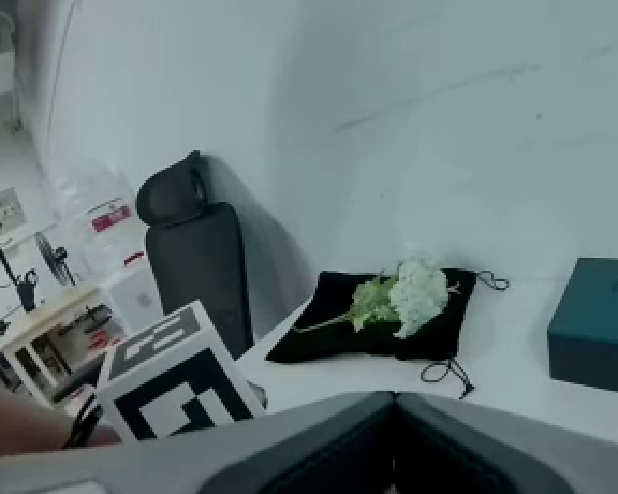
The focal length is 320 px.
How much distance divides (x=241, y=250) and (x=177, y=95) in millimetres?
486

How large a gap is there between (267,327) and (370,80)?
84.0 centimetres

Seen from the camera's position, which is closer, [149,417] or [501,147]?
[149,417]

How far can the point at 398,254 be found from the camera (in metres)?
0.589

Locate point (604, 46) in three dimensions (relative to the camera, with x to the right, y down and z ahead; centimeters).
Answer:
(32.4, -23.9, 23.4)

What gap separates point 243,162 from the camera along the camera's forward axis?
2.580 ft

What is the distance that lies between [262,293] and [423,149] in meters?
0.691

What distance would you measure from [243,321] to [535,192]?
72.1cm

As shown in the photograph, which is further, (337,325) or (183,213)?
(183,213)

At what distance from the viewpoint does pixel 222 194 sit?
917 mm

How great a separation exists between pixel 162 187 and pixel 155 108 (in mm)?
276

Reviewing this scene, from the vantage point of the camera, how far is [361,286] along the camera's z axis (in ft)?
1.629

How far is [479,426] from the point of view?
0.073m

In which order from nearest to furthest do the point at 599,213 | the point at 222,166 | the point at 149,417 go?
1. the point at 149,417
2. the point at 599,213
3. the point at 222,166

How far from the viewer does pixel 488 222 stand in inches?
17.31

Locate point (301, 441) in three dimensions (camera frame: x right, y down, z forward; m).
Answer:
(-0.004, 0.049, 0.078)

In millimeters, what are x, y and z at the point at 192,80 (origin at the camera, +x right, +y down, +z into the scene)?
(-317, -419, 799)

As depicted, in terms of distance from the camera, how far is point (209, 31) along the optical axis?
26.79 inches

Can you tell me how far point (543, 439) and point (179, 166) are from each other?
970mm

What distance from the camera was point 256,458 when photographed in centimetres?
7.1

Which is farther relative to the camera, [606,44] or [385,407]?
[606,44]

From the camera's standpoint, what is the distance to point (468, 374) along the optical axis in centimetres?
33.3

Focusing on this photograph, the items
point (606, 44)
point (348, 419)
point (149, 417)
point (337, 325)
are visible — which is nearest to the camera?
point (348, 419)
